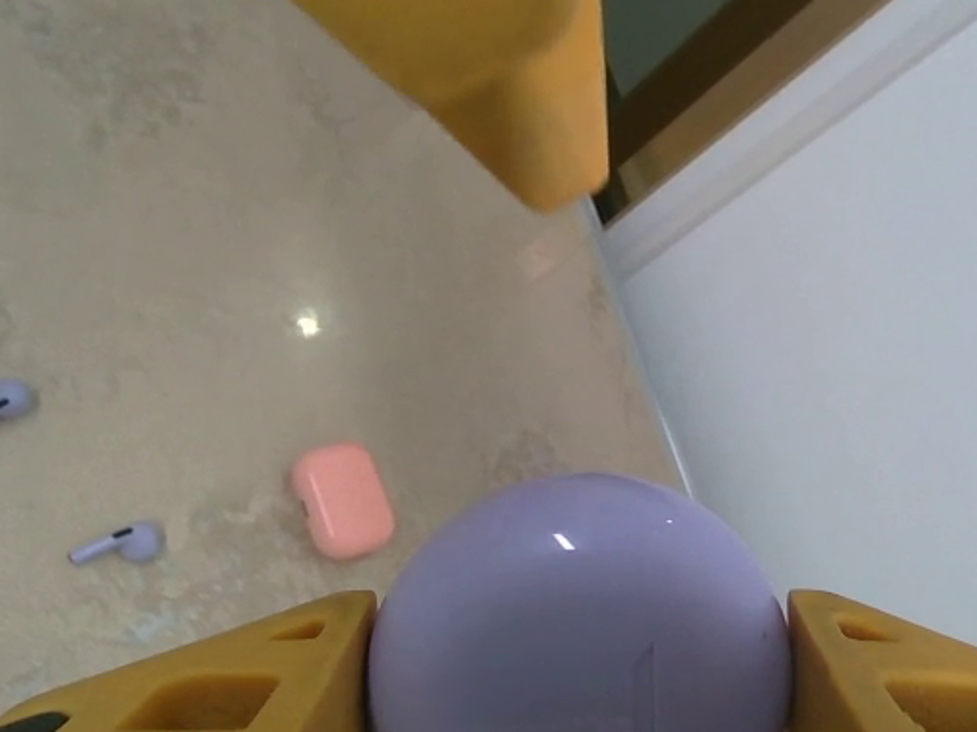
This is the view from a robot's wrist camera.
Prompt: Which side edge of the image is the pink case near (338, 486) not close to, left or right?
Response: right

Prompt: Of the two sideways gaps around the purple earbud near (140, 542), is the gap to the left border the larger one?
Response: no

Prompt: Pushing the purple earbud near (140, 542) leftward: does that bring it nearer the image centre?
Response: no

